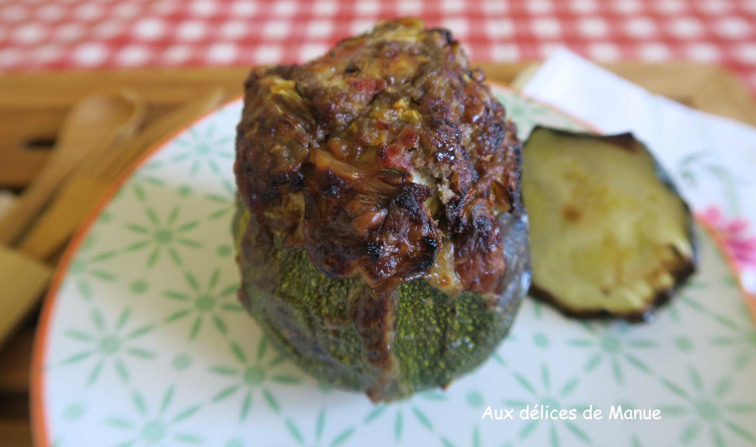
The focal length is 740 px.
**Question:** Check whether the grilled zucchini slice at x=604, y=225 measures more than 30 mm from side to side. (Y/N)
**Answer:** Y.

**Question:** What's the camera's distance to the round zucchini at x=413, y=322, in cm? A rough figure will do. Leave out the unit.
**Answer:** 21

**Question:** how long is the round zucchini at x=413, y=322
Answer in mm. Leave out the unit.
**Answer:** 76

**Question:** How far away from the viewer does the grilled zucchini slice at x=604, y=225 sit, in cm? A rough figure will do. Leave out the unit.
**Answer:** 26

